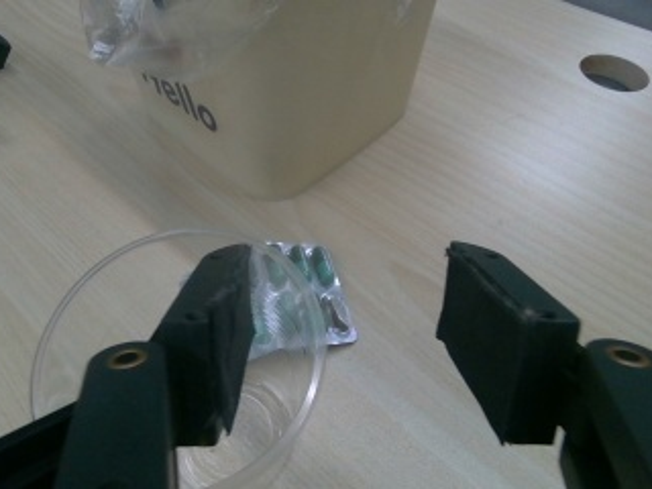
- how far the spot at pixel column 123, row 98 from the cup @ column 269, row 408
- 24.2 cm
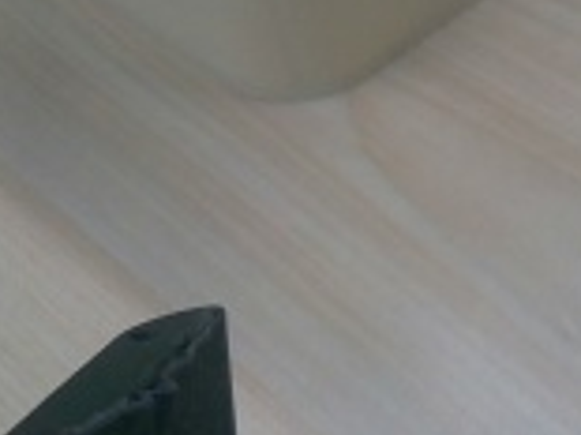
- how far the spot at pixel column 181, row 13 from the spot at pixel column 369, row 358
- 8.9 cm
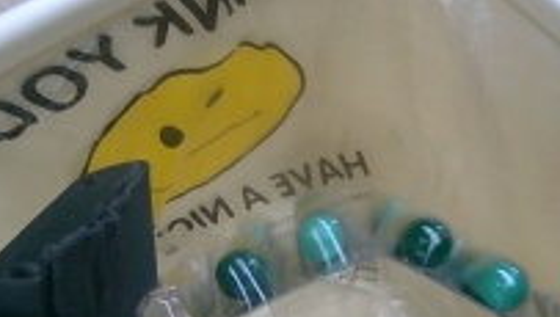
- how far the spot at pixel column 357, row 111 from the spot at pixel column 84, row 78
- 11.1 cm
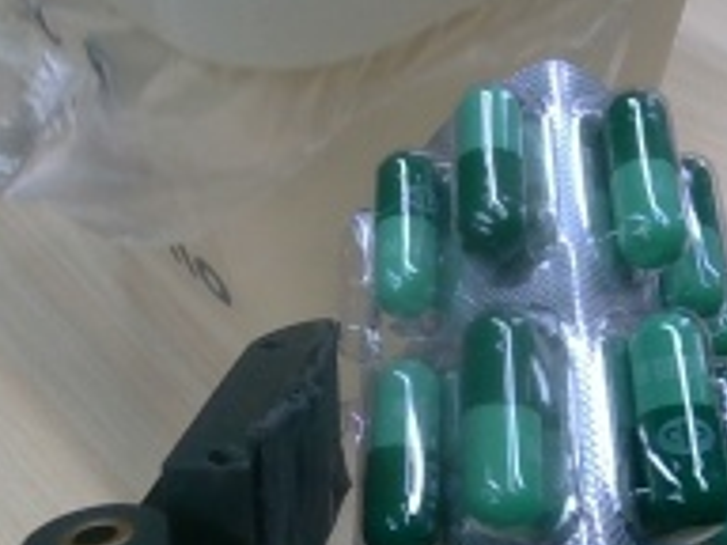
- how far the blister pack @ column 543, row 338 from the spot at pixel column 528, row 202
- 1.8 cm
